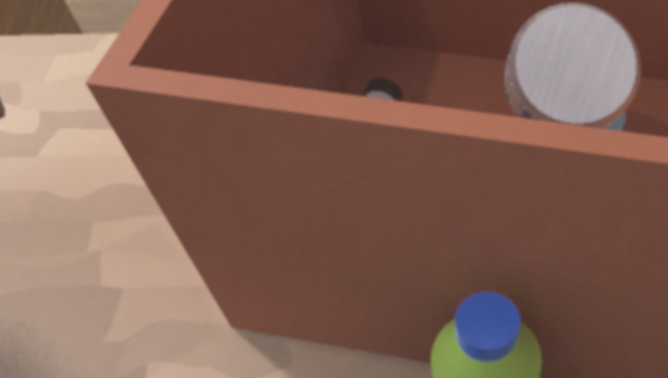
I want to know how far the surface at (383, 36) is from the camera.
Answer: ~644 mm
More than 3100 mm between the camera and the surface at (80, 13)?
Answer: nope
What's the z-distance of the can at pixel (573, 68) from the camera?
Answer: ~449 mm
